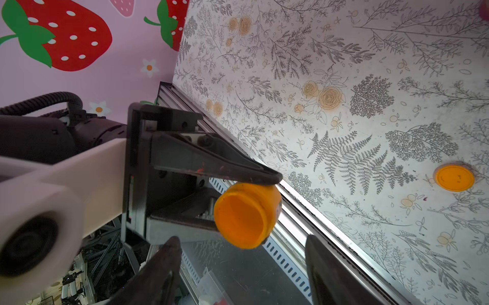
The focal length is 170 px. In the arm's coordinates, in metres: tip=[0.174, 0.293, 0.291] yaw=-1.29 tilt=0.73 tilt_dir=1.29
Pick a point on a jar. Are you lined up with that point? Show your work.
Jar: at (246, 215)
Spot straight below the gripper: (242, 247)
Gap right in the image ~ 0.003 m
Gap up in the image ~ 0.019 m
Image right, in the arm's axes = (cos(yaw), sin(yaw)) = (cos(-1.29), sin(-1.29)) = (0.277, -0.961)
Image up, in the arm's axes = (-sin(yaw), cos(yaw)) = (0.961, 0.277)
Move = gap right * image right + gap up * image up = 0.003 * (0.277, -0.961) + 0.019 * (0.961, 0.277) = (0.019, 0.002) m
Goal = tip + move = (0.174, 0.293) + (0.019, 0.002) = (0.193, 0.295) m
Distance to move = sqrt(0.019**2 + 0.002**2) = 0.019 m
Lined up (within 0.02 m)? 0.019 < 0.02, so yes
